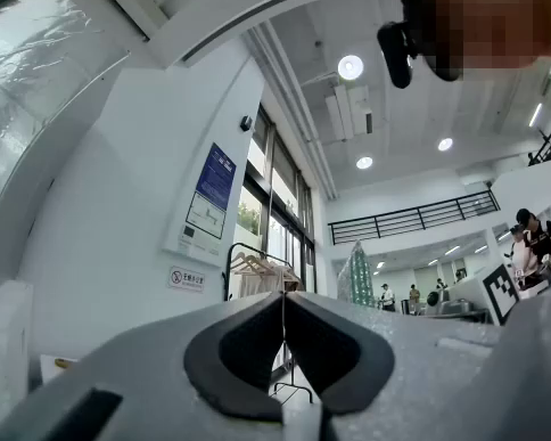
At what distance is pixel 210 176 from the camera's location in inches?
44.92

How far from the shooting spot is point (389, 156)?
507.6cm

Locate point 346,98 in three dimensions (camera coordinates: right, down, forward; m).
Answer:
(1.744, -2.988, 3.441)

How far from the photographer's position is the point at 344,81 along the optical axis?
3.124 m

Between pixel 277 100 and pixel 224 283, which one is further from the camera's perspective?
pixel 277 100

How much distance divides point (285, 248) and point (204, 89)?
2.663 metres

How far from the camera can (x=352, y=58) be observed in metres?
2.460

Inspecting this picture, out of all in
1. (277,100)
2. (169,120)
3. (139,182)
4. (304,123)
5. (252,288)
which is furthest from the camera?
(304,123)

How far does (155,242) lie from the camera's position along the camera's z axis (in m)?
0.768

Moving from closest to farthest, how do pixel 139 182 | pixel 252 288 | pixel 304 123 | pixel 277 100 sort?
pixel 139 182
pixel 252 288
pixel 277 100
pixel 304 123

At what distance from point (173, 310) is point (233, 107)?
5.947 feet

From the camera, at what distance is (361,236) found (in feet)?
18.104

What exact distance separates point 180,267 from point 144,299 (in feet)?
0.849

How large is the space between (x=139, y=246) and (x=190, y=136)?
2.578ft

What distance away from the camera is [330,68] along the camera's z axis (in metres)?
3.123

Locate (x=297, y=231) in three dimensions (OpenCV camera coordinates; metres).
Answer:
(0.493, 0.256, 3.803)

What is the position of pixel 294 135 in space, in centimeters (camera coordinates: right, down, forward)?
(44.5, -205.8, 382.6)

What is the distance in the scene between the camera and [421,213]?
474.9cm

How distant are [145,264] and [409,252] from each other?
6.691 m

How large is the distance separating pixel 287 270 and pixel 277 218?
5.117 ft

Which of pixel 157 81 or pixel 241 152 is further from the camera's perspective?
pixel 241 152

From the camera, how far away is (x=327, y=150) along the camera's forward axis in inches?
203.74

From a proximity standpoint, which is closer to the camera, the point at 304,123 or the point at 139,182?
the point at 139,182
